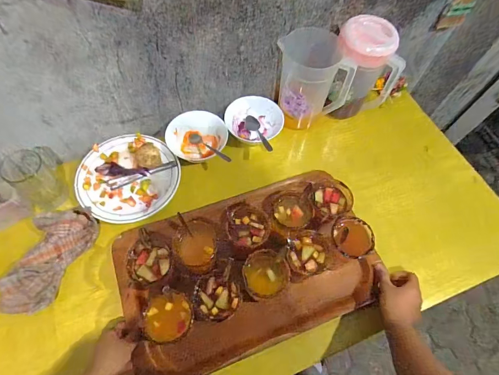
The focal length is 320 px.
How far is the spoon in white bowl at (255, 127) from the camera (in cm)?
78.7
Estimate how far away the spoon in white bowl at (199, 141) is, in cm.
75.4
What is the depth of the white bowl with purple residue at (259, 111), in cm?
83.6
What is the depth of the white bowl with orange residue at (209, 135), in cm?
78.7
